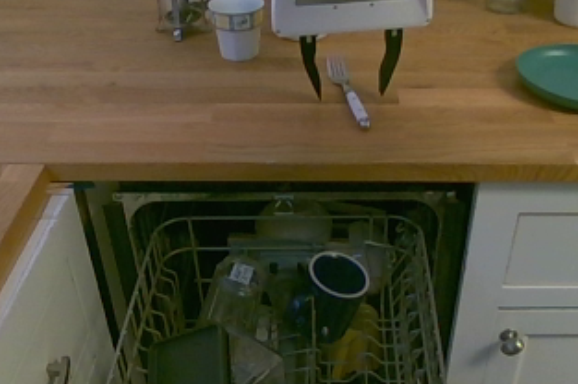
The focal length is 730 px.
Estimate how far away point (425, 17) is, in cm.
90.6
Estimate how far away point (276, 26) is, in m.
0.90
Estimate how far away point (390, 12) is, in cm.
89.9
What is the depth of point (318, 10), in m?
0.89
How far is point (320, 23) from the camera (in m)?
0.90
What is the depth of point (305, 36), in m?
0.92
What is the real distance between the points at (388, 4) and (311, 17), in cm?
9.6
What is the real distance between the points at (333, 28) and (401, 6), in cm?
8.7
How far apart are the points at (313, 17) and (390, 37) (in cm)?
10.5
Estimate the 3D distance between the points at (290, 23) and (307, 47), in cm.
4.3
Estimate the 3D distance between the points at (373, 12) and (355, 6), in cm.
2.4
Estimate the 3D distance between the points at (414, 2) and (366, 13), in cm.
6.0
